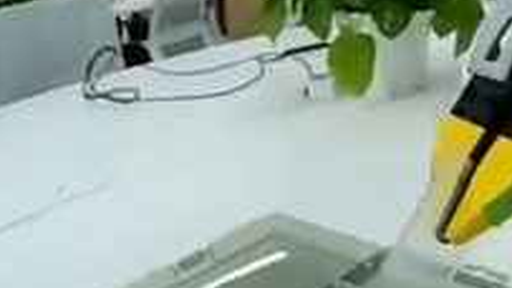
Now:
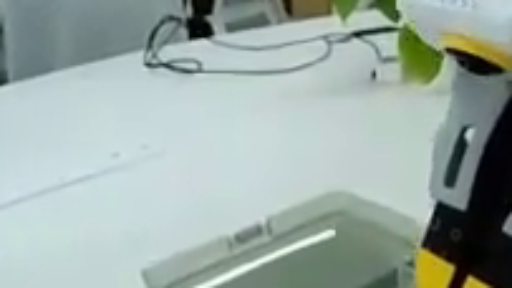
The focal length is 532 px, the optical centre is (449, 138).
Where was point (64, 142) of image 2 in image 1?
[11, 181]
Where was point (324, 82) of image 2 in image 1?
[258, 103]
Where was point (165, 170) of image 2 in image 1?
[110, 203]
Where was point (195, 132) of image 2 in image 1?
[136, 163]
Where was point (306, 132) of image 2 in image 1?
[243, 156]
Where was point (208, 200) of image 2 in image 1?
[152, 230]
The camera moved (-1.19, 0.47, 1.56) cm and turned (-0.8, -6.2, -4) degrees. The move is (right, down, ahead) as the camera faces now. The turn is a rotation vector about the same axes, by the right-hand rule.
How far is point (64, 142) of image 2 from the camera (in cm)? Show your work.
In image 1: (11, 181)
Lens distortion: too large to triangulate
Estimated depth ≈ 52.9 cm
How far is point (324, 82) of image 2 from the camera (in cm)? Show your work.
In image 1: (258, 103)
Lens distortion: too large to triangulate
Estimated depth ≈ 77.8 cm
